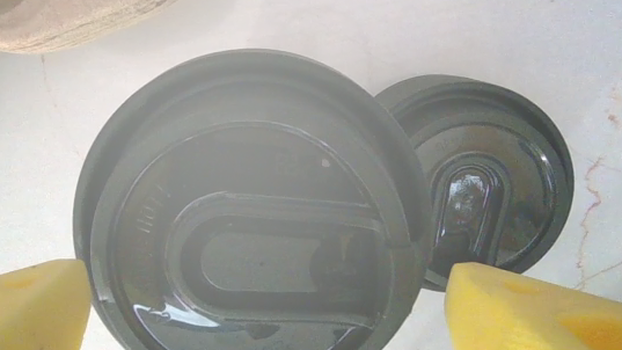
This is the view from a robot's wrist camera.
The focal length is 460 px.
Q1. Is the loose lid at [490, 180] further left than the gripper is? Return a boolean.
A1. False

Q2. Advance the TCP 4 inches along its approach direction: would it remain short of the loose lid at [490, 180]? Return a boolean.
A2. False

